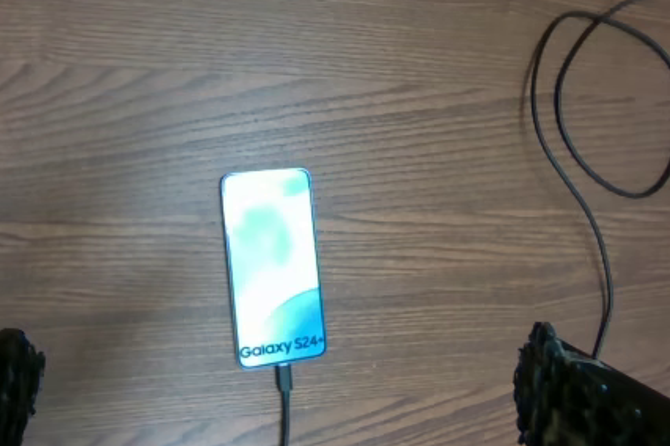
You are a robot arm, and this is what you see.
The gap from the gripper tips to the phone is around 13.1in.
